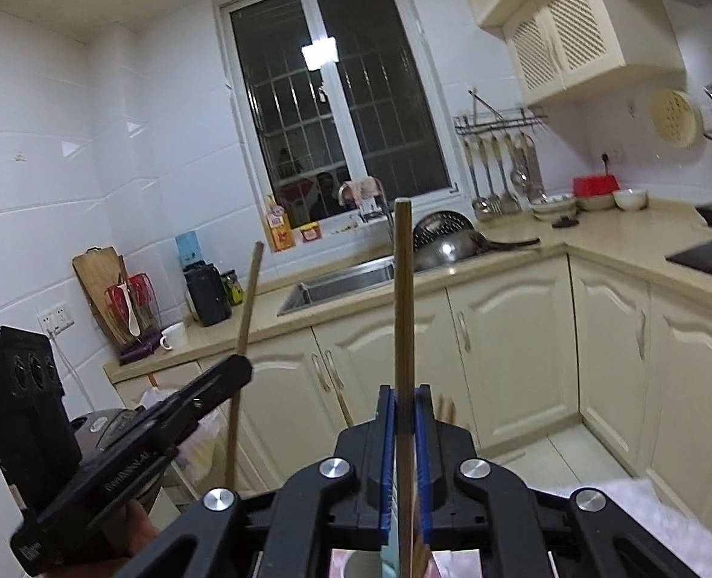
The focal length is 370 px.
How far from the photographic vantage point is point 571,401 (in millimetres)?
1234

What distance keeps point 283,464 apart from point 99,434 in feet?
2.411

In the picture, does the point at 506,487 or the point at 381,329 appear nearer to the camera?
the point at 506,487

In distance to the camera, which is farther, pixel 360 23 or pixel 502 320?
pixel 360 23

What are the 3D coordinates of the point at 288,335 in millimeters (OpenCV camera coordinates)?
(-212, 143, 1152)

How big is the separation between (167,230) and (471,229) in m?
1.337

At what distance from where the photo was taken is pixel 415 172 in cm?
167.9

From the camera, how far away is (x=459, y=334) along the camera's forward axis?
1148 millimetres

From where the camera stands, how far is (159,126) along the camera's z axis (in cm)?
148.6

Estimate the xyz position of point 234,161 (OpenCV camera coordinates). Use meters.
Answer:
(-0.565, -0.576, 1.571)

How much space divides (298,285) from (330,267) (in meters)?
0.167

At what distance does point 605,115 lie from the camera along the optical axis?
1.271 metres

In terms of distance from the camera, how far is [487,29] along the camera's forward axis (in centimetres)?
138.5

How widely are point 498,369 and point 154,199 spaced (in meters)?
1.615

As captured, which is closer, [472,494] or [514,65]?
[472,494]

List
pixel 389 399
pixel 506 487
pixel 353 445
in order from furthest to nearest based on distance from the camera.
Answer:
pixel 389 399
pixel 353 445
pixel 506 487

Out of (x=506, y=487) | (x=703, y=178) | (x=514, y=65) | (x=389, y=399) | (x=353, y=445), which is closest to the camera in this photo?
(x=506, y=487)

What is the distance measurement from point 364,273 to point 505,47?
1282 millimetres

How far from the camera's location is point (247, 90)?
5.184 ft

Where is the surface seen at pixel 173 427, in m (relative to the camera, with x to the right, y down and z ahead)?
(-0.084, 0.060, 0.145)

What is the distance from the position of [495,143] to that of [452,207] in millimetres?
364

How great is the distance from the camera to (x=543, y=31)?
106.7 cm

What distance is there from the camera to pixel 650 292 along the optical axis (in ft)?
2.236
